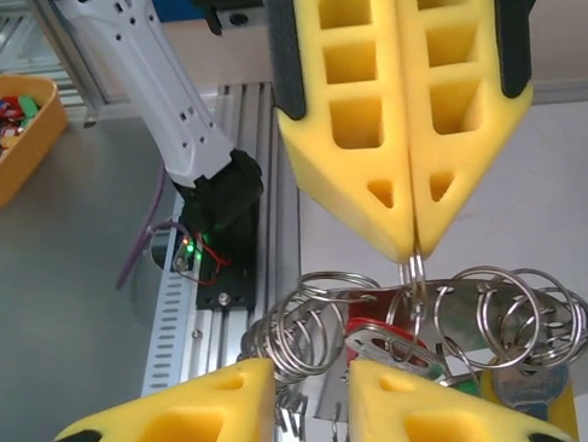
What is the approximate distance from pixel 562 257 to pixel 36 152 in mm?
736

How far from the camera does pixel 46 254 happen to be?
0.63m

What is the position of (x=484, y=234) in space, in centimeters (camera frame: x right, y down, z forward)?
(23.6, 1.7, 57.9)

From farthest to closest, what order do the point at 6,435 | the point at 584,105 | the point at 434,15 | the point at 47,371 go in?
the point at 584,105 > the point at 47,371 > the point at 6,435 > the point at 434,15

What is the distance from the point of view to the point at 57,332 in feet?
1.84

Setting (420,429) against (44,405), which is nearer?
(420,429)

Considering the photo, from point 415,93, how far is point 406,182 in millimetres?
18

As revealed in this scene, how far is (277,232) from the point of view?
0.61 m

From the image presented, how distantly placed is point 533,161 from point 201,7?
617mm

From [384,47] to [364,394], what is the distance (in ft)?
0.21

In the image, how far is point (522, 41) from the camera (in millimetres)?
93

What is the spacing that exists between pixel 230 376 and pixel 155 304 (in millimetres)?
516

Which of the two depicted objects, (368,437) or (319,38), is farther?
(319,38)

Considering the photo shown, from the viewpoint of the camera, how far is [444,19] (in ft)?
0.30

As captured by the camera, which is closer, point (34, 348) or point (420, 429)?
point (420, 429)

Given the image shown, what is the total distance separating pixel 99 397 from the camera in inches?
20.10

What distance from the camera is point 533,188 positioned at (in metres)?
0.61

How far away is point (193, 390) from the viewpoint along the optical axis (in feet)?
0.25

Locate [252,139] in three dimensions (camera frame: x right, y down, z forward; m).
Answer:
(-0.062, -0.124, 0.720)

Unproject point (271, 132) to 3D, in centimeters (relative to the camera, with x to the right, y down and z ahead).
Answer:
(-3.5, -13.6, 72.7)

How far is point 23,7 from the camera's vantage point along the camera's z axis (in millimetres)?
1013

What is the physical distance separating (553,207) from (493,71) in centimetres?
57.8

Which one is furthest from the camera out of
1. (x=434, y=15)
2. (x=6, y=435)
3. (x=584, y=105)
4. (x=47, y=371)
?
(x=584, y=105)
